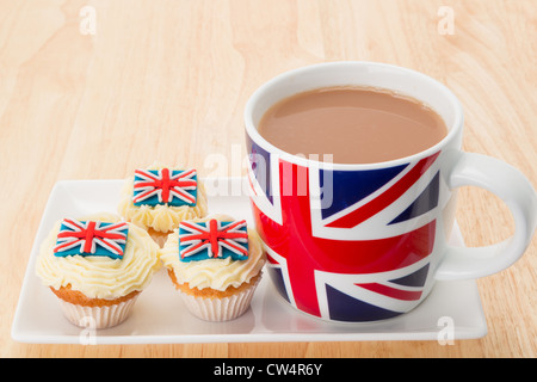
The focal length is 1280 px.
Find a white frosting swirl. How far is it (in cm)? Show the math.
Location: (100, 266)
Opposite edges: (36, 269), (159, 262)
Size in the image = √((159 − 36)² + (269 − 262)²) = 123 px
Real size ≈ 5.5 cm
Distance = focal length × real size / size in the image = 1280 × 5.5 / 123 = 57.2 cm
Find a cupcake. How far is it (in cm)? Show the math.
Location: (97, 267)
Opposite edges: (38, 276), (158, 258)
Size in the image = √((158 − 38)² + (276 − 258)²) = 121 px
Real size ≈ 5.4 cm
Distance = focal length × real size / size in the image = 1280 × 5.4 / 121 = 57.1 cm
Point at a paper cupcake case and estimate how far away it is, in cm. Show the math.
Location: (220, 305)
Opposite edges: (189, 309), (251, 300)
Size in the image = √((251 − 189)² + (309 − 300)²) = 63 px
Real size ≈ 2.8 cm
Distance = focal length × real size / size in the image = 1280 × 2.8 / 63 = 56.9 cm
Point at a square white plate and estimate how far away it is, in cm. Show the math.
Location: (252, 325)
Opposite edges: (26, 271), (485, 325)
Size in the image = √((485 − 26)² + (325 − 271)²) = 462 px
Real size ≈ 20.8 cm
Distance = focal length × real size / size in the image = 1280 × 20.8 / 462 = 57.6 cm
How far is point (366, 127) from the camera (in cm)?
57.3
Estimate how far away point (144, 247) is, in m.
0.59
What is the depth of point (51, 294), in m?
0.59
